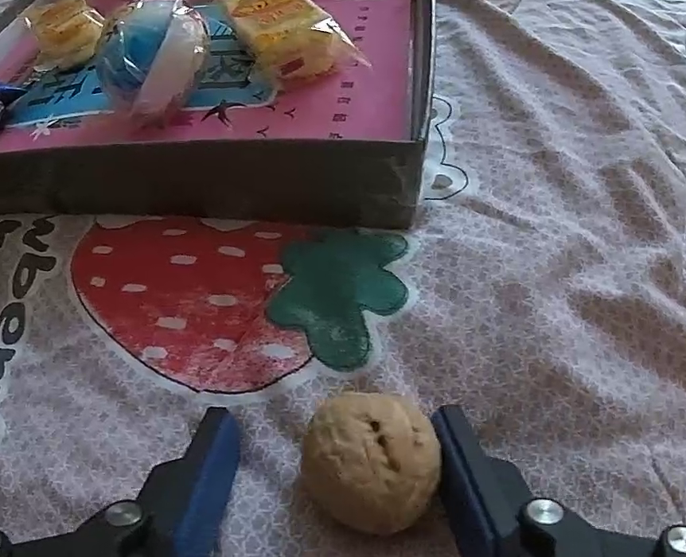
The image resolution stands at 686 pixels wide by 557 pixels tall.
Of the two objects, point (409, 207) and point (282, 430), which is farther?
point (409, 207)

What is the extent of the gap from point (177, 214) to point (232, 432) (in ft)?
0.30

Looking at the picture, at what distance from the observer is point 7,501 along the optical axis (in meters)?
0.10

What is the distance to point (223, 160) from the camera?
149 millimetres

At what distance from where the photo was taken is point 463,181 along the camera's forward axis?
172 mm

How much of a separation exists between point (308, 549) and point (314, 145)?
0.11 m

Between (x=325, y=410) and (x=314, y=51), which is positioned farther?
(x=314, y=51)

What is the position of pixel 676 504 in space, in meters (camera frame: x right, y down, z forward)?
(0.087, 0.058, 0.096)

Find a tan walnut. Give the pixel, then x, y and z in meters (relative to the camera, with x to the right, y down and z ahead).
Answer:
(371,463), at (0.006, 0.036, 0.092)

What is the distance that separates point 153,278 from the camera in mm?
152

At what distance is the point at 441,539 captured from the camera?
97 millimetres

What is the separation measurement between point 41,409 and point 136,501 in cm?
6.7

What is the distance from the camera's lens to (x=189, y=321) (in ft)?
0.46

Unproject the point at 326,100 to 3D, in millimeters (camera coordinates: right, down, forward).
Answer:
(-7, -75, 197)

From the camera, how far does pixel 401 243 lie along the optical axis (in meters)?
0.16

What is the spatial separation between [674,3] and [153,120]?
1.307 feet

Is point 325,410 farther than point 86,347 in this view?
No

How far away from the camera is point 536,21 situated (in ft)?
0.79
